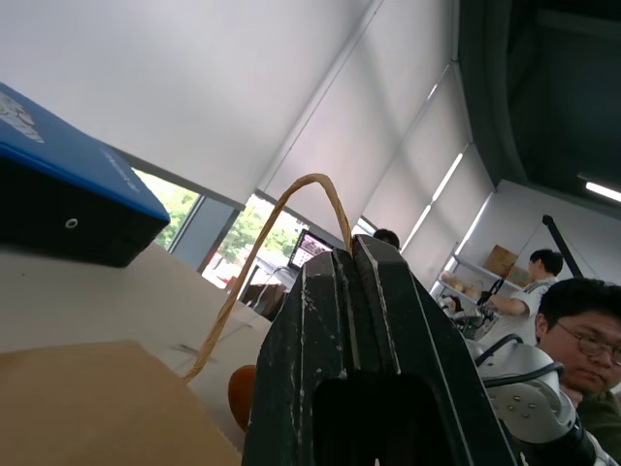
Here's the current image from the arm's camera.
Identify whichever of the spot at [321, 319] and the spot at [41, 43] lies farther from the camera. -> The spot at [41, 43].
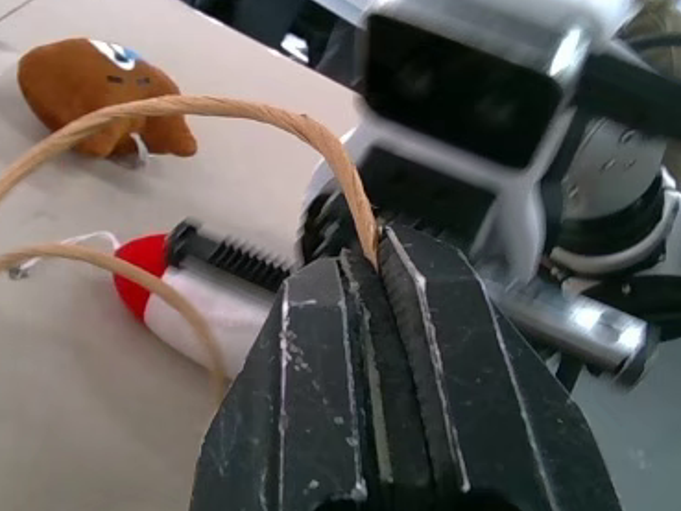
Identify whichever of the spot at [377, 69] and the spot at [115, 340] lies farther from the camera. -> The spot at [115, 340].
